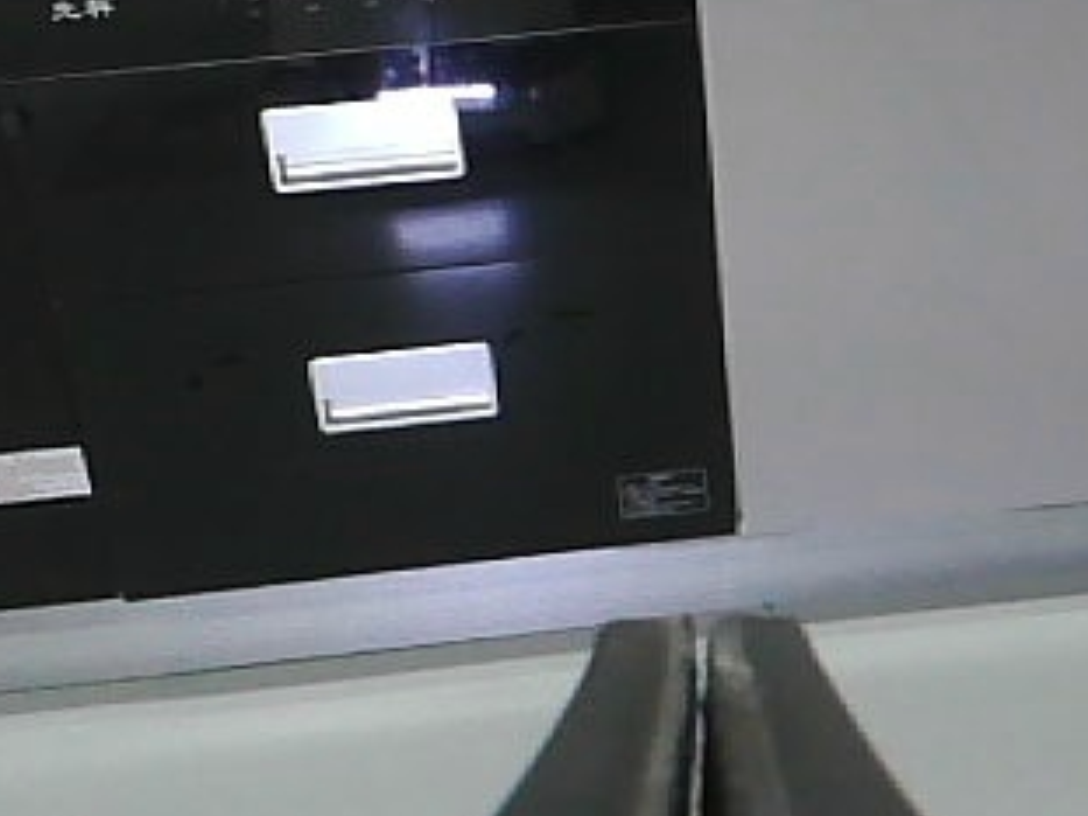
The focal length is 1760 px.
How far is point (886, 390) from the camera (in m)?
1.648
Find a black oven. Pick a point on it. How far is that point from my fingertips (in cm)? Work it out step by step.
Where the fingertips would meet: pixel (705, 755), depth ≈ 12.0 cm
Black oven: pixel (369, 173), depth ≈ 152.0 cm
Ahead = object depth - fingertip depth = 152.0 - 12.0 = 140.0 cm
Right of the fingertips ≈ -29.0 cm
Down from the fingertips ≈ -15.4 cm
Total distance = sqrt(ahead^2 + right^2 + down^2) = sqrt(140.0^2 + (-29.0)^2 + (-15.4)^2) = 143.8 cm
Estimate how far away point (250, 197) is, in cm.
152.2
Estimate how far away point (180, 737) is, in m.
1.666
